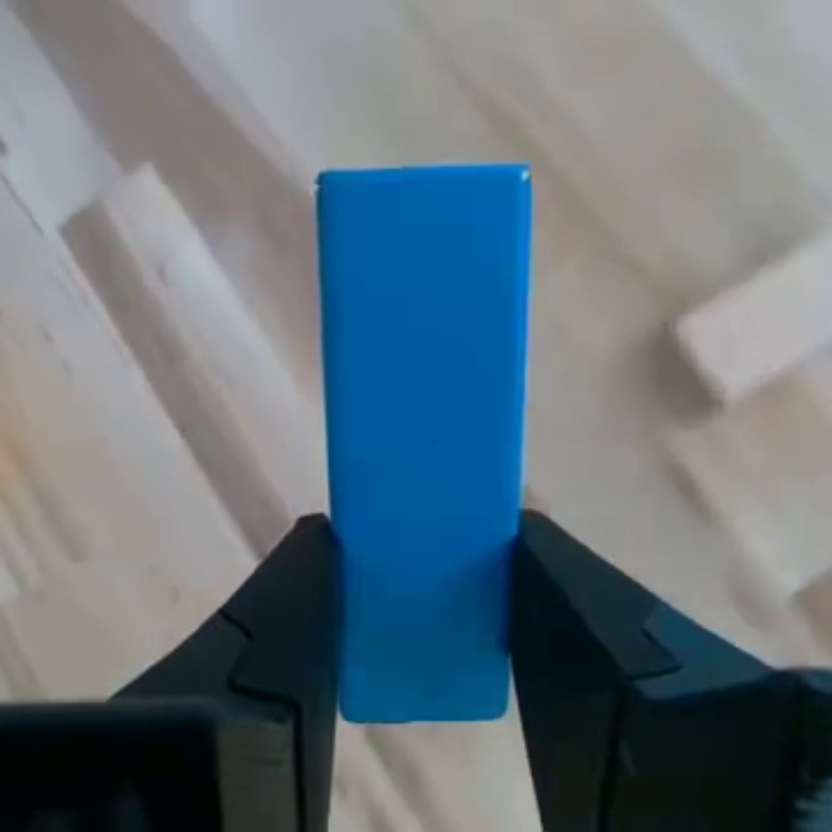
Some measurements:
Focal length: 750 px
Q1. With pixel x growing to the right, is the x of the blue bar minus the x of the plain wooden block at <823, 290> positive or negative?
[a] negative
[b] positive
A1. a

Q2. If I tell you to grab whichever is farther left in the image, which do you take, the blue bar or the plain wooden block at <823, 290>?
[a] the plain wooden block
[b] the blue bar
A2. b

Q3. Suppose the plain wooden block at <823, 290> were placed in the blue bar's spot. Would it appear larger in the camera image than it does now?
[a] no
[b] yes
A3. b

